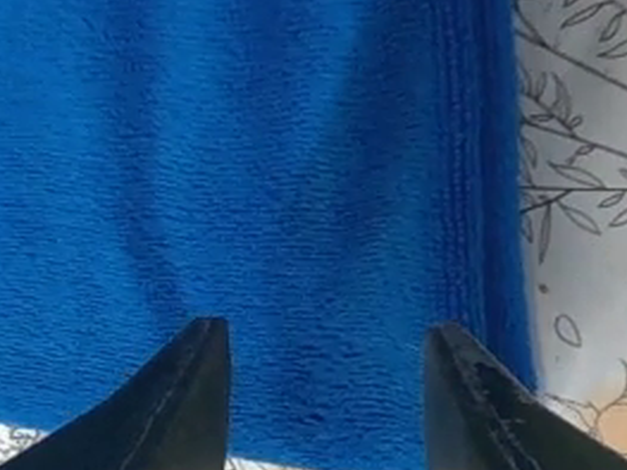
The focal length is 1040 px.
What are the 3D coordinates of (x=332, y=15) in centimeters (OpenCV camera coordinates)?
(0.3, -3.5, 16.5)

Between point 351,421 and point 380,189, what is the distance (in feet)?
0.15

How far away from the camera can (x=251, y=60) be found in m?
0.17

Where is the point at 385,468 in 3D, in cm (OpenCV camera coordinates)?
(1.3, 4.3, 19.3)

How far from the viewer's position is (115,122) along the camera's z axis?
192 mm

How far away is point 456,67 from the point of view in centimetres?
15.9

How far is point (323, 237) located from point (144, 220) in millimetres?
37

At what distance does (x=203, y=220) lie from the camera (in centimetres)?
19.0

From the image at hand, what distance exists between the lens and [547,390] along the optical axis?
17.8 centimetres

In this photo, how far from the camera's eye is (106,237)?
20.1 centimetres

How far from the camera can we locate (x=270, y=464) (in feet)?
0.67

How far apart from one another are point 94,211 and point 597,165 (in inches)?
3.76

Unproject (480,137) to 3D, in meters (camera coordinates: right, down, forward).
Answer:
(0.026, -0.015, 0.162)

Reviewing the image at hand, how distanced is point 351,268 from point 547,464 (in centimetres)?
9.1

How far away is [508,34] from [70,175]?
0.09 meters

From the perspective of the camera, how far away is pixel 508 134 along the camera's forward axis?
0.16m

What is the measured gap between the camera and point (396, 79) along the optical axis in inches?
6.45

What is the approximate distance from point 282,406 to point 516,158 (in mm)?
67
